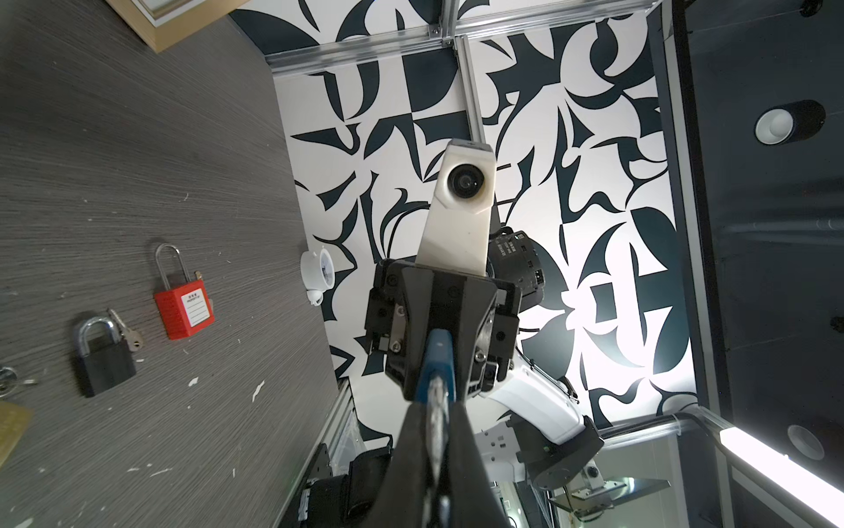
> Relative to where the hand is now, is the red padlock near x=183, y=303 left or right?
left
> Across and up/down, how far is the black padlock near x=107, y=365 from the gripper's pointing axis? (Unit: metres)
left by 0.239 metres, then down by 0.080 metres
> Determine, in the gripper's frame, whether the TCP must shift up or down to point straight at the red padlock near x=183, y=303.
down
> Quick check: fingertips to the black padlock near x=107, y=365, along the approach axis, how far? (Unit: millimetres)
102 millimetres
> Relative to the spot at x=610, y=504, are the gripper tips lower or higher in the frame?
higher
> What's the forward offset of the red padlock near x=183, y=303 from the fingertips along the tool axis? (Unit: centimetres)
17.5 centimetres
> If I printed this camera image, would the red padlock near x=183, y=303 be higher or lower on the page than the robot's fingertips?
higher
